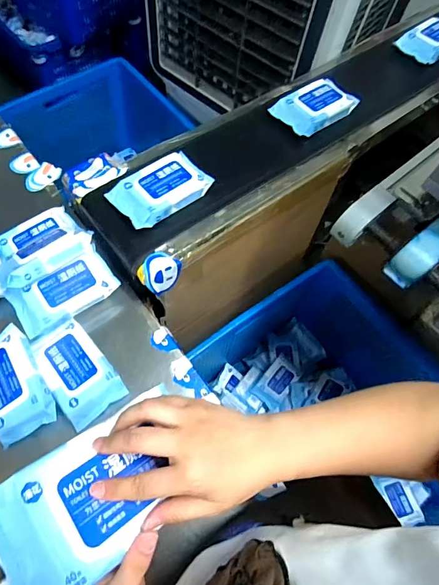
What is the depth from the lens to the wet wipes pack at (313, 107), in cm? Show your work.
Edges: (267, 111), (359, 100)
Actual size parallel to the image plane ~ 20.8 cm
Size in pixels = sqrt((359 - 267)**2 + (111 - 100)**2) = 93 px
Focal length ~ 370 px
Depth = focal length * actual size / size in pixels = 370 * 20.8 / 93 = 82.8 cm
